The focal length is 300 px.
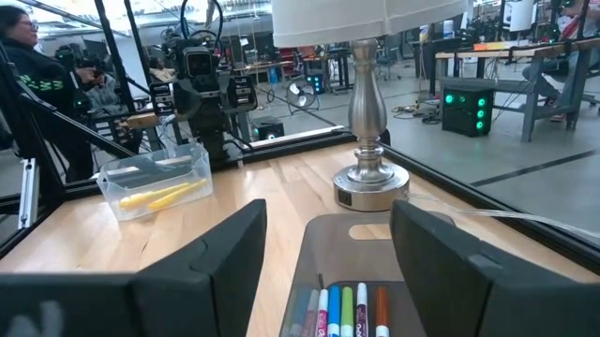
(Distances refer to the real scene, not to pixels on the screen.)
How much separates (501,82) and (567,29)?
0.613 m

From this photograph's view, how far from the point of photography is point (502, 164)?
96.79 inches

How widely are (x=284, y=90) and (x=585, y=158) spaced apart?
3.200 m

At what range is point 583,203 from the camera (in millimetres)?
1864

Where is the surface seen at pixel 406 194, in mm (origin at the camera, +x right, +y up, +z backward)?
(175, -41, -493)

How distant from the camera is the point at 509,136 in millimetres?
2985

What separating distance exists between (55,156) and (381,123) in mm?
709

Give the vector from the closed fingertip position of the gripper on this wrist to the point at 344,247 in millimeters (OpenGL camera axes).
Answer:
(40, -68, -227)

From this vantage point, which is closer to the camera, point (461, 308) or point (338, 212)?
point (461, 308)

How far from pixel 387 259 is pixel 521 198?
7.089 ft

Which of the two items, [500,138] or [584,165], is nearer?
[584,165]

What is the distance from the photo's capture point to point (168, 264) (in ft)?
0.206

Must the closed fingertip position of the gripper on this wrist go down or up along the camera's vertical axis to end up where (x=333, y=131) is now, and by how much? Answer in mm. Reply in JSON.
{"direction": "up", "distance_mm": 121}

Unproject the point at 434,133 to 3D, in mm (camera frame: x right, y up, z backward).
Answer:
(1491, 391, -3333)

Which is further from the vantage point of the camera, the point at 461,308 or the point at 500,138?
the point at 500,138

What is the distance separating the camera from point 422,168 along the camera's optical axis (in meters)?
0.567

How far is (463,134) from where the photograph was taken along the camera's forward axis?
10.715ft

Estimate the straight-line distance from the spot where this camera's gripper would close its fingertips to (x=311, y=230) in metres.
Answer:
0.211

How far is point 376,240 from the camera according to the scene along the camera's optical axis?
33.1 centimetres

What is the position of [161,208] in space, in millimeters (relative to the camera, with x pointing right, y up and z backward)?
(-261, -75, -582)

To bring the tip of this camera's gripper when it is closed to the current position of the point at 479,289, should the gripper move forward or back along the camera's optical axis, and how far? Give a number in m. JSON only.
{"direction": "back", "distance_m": 0.048}

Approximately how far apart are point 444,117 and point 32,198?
11.843 ft

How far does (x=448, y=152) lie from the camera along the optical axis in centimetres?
281.9

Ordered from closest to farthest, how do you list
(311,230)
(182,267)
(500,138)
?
(182,267), (311,230), (500,138)

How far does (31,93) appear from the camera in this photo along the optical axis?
25.02 inches

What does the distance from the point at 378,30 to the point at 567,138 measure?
11.158ft

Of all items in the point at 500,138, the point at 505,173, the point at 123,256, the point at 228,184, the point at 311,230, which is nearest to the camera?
the point at 311,230
